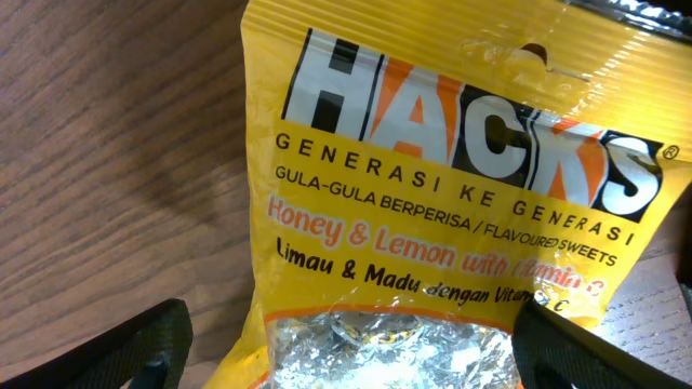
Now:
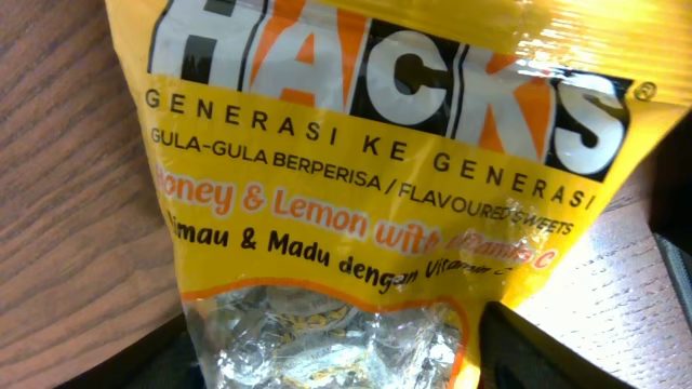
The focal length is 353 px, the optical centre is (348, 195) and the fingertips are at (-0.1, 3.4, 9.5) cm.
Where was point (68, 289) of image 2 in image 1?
[130, 297]
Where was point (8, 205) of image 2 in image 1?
[90, 217]
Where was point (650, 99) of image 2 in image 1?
[674, 158]
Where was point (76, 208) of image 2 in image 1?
[153, 224]
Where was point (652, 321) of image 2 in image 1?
[675, 364]
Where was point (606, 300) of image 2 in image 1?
[632, 342]
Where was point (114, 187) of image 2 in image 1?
[191, 208]
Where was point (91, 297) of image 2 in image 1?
[149, 306]
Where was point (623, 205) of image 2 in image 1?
[653, 256]
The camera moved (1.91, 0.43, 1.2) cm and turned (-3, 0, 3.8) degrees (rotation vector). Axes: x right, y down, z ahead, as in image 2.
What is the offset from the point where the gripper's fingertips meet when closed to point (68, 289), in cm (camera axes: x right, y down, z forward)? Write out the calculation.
Match in image 1: (130, 297)
Lens distortion: small
Without the rotation = (130, 297) rotated by (3, 0, -3.8) degrees = (140, 291)
Parallax in x = 140 - 68 = 72 px
Pixels from centre = 140 - 348 = -208 px
Depth = (focal length * move right - pixels from centre * move ahead) / parallax = (353 * 1.91 - (-208) * 1.2) / 72 = (674.23 - (-249.6)) / 72 = 923.83 / 72 = 12.8 cm
Right of the camera: about -10.3 cm
Down from the camera: about 3.5 cm
From the fingertips = (right, down, depth) - fingertips = (-10.3, 3.5, 12.8) - (-0.1, 3.4, 9.5) = (-10.2, 0.1, 3.3) cm
Between the fingers? no
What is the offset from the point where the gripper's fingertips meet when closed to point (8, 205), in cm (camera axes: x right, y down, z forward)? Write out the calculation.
Match in image 1: (90, 217)
Lens distortion: small
Without the rotation = (90, 217) rotated by (3, 0, -3.8) degrees = (92, 215)
Parallax in x = 92 - 8 = 84 px
Pixels from centre = 92 - 348 = -256 px
Depth = (focal length * move right - pixels from centre * move ahead) / parallax = (353 * 1.91 - (-256) * 1.2) / 84 = (674.23 - (-307.2)) / 84 = 981.43 / 84 = 11.7 cm
Right of the camera: about -11.5 cm
Down from the camera: about 0.4 cm
From the fingertips = (right, down, depth) - fingertips = (-11.5, 0.4, 11.7) - (-0.1, 3.4, 9.5) = (-11.4, -3.0, 2.2) cm
Between the fingers? no
